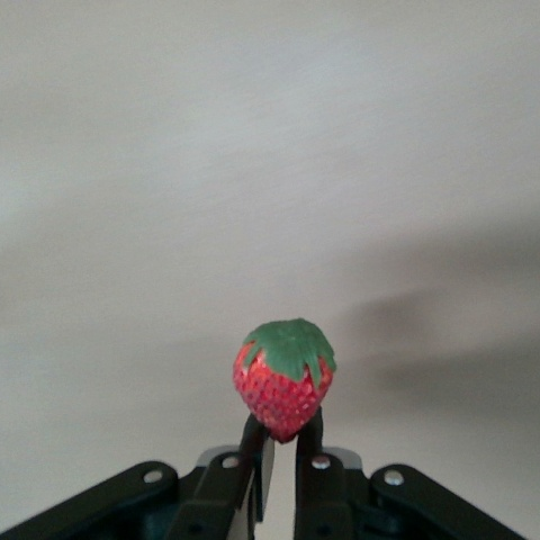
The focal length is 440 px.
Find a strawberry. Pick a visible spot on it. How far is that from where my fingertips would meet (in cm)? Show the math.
Where the fingertips would meet: pixel (289, 430), depth ~ 16.4 cm
Strawberry: pixel (284, 368), depth ~ 12.5 cm
Ahead = object depth - fingertip depth = 12.5 - 16.4 = -3.9 cm
Right of the fingertips ~ 0.1 cm
Down from the fingertips ~ -3.2 cm
Distance = sqrt(ahead**2 + right**2 + down**2) = sqrt((-3.9)**2 + 0.1**2 + (-3.2)**2) = 5.0 cm
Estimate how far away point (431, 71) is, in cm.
19.6
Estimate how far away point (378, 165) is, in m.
0.21
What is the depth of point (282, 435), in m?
0.13
